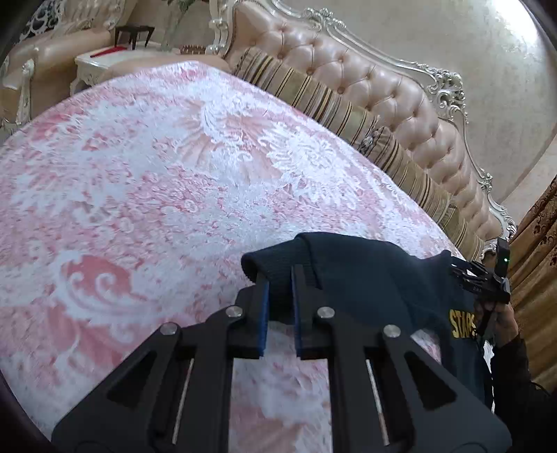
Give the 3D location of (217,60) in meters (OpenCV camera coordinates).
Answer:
(-0.232, -0.570, 0.595)

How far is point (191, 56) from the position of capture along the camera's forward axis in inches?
20.35

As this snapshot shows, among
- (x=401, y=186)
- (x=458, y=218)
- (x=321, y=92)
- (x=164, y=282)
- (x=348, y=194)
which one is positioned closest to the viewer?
(x=164, y=282)

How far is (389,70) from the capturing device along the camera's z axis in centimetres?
70.9

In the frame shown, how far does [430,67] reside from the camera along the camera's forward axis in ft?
2.187

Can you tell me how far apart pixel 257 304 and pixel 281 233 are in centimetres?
11.3

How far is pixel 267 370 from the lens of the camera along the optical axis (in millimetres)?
117

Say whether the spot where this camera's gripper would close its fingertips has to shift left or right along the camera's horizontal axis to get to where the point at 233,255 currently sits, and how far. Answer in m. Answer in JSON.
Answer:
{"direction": "left", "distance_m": 0.037}

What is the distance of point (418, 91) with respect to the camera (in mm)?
709

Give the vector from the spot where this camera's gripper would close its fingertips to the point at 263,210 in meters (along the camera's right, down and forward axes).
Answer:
(-0.017, -0.042, 0.073)

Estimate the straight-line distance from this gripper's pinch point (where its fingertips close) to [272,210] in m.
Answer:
0.090

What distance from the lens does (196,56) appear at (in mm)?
534

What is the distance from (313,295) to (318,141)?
339mm

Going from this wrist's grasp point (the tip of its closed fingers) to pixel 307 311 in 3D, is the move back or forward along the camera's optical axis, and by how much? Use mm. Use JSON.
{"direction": "back", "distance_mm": 48}

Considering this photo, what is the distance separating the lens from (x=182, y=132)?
209 mm

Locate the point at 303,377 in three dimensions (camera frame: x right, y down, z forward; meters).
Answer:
(0.016, 0.116, 0.124)

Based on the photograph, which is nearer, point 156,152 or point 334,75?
point 156,152

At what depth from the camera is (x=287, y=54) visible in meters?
0.656

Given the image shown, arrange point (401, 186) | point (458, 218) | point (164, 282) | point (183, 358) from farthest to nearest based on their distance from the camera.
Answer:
point (458, 218), point (401, 186), point (164, 282), point (183, 358)

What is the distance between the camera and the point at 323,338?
0.069 m

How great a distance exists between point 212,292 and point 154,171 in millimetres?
116

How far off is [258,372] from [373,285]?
13.3 cm

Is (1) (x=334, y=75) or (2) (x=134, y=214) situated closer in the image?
(2) (x=134, y=214)

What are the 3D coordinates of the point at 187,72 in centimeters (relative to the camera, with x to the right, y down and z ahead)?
(-18.3, -28.2, 31.7)

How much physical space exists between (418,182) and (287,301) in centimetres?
82.9

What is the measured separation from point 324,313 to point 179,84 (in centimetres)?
37.2

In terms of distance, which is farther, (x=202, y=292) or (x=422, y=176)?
(x=422, y=176)
